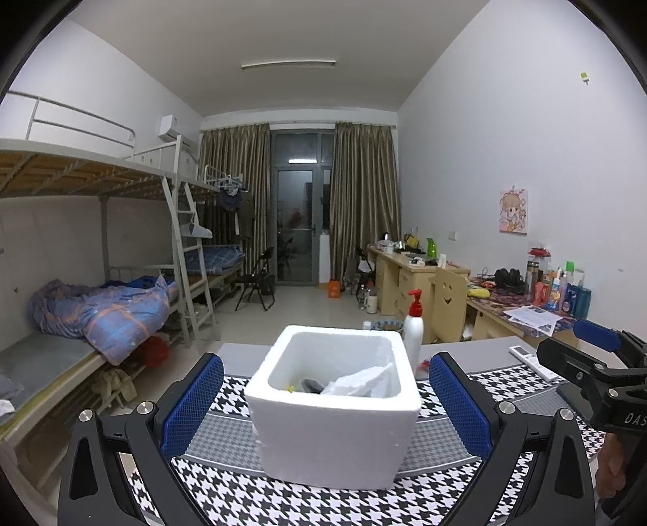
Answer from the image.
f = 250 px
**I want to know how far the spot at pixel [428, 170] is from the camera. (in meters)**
2.65 m

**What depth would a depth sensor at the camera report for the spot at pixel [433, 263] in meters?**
2.13 m

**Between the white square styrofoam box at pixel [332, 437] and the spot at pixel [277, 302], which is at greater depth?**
the spot at pixel [277, 302]

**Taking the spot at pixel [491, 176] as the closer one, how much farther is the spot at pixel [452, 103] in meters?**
0.31 m

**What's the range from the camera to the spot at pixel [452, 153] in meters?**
2.03 m

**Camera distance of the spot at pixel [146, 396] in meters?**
1.22 m

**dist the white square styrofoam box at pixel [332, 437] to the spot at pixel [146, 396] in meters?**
1.69 m

